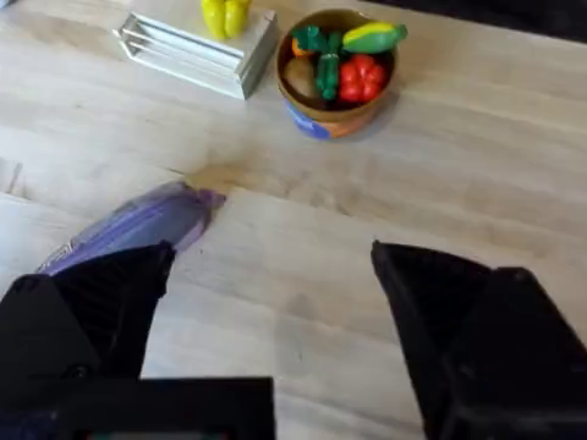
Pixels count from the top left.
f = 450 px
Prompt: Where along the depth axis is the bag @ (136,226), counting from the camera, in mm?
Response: roughly 497 millimeters

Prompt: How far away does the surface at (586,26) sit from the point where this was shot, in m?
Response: roughly 1.660 meters

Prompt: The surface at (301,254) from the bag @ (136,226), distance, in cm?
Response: roughly 19.9 centimeters

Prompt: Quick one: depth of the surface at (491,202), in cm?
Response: roughly 56.4 centimeters

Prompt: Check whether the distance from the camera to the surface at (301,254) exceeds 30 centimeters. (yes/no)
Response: yes

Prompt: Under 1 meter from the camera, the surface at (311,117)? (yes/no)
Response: yes

